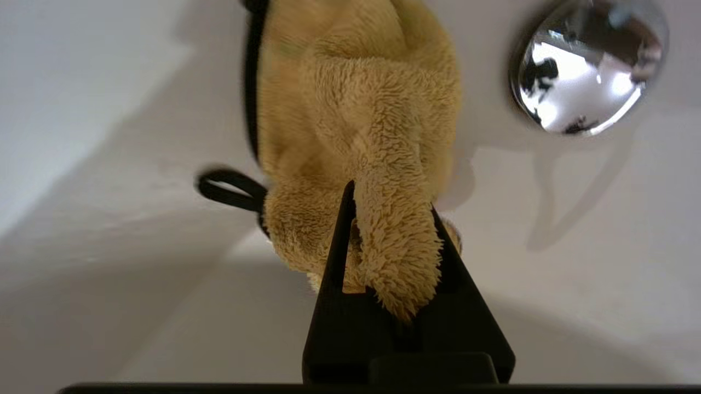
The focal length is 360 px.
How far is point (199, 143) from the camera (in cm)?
20.3
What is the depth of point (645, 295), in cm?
26.0
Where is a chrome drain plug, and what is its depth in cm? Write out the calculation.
Position in the image: (589, 66)
Edges: (510, 68), (661, 68)
Size in pixels = 661 − 510 = 151 px
Physical size ≈ 7.7 cm
Depth = focal length × physical size ÷ size in pixels = 360 × 7.7 ÷ 151 = 18.4 cm
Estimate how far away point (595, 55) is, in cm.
18.1
